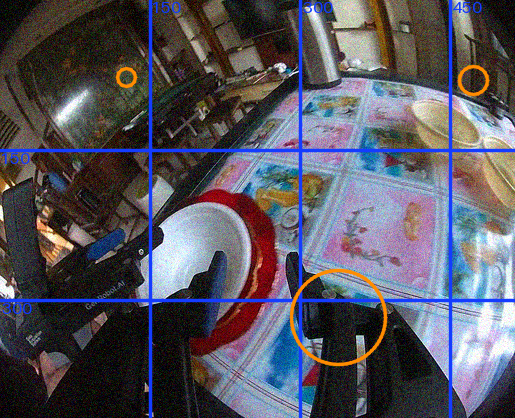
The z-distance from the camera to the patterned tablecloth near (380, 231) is 191 mm.
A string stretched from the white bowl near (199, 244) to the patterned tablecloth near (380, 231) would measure 217 mm.
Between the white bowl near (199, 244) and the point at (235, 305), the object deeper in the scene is the white bowl near (199, 244).
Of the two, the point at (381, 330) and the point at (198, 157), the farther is the point at (198, 157).
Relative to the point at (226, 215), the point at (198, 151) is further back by 1905 mm.
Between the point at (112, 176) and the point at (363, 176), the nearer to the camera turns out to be the point at (363, 176).
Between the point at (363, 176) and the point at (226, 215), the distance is 189 mm.
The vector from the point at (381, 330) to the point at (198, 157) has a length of 1724 mm.
